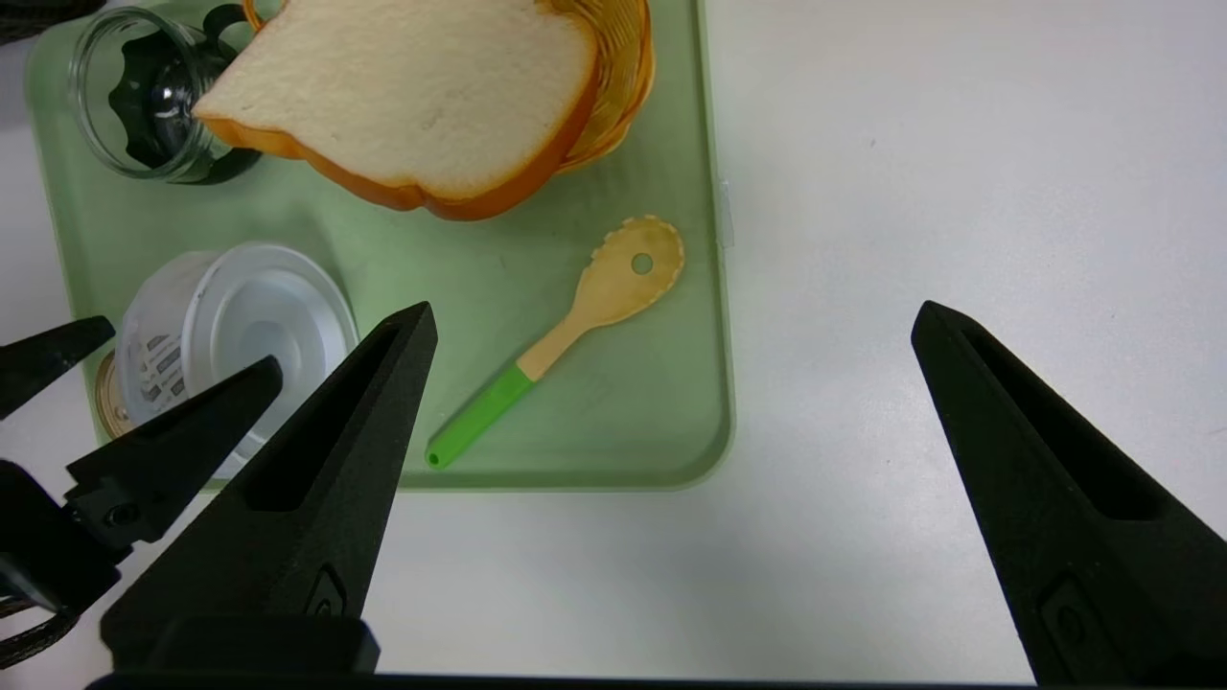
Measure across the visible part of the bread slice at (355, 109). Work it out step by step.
Real size ≈ 15.0 cm
Endpoints: (195, 109), (590, 109)
Size in the image = 590 - 195 = 395 px
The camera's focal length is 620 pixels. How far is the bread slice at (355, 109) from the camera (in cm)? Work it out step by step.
Distance = focal length · real size / size in the image = 620 · 15.0 / 395 = 23.5 cm
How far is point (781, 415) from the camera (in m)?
0.286
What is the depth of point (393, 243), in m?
0.319
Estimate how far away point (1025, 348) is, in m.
0.259
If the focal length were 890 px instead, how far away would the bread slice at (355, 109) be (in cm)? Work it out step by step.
Distance = focal length · real size / size in the image = 890 · 15.0 / 395 = 33.8 cm
